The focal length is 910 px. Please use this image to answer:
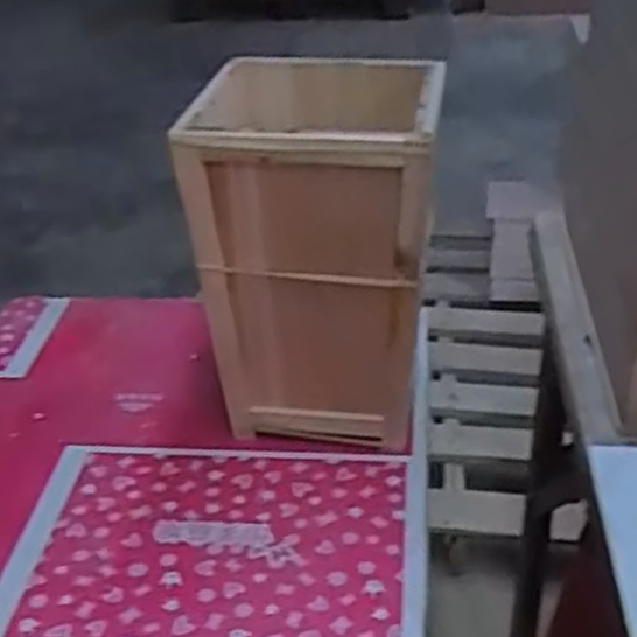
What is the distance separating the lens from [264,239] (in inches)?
35.36

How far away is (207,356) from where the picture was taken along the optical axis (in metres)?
1.158

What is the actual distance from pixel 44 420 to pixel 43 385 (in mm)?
75

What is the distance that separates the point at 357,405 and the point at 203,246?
0.243 m

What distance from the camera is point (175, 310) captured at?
4.124 ft

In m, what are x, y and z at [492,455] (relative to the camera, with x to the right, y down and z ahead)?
(0.280, 0.220, 1.456)

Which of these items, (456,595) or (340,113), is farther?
(456,595)

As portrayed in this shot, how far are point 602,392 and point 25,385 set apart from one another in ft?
2.515

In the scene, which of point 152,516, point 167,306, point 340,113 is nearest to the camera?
point 152,516

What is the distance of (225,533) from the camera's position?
938 millimetres

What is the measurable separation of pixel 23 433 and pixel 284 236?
1.417 feet

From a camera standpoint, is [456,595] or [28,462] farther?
[456,595]

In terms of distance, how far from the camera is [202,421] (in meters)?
1.089

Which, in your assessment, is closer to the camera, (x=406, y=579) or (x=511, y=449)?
(x=406, y=579)

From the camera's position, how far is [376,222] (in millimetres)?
849

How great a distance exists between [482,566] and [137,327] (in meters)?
0.650

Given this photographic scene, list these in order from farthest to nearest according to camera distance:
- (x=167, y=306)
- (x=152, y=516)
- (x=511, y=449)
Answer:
(x=511, y=449) → (x=167, y=306) → (x=152, y=516)

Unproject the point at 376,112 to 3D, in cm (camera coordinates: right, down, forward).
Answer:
(6.7, -23.8, 106.7)

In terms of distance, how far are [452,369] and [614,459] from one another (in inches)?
43.39

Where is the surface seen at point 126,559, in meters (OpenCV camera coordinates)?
(-0.191, 0.240, 0.908)

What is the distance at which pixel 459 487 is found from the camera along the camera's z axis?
1.455 meters

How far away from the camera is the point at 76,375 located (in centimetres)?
117.6

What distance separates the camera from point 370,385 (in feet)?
3.231
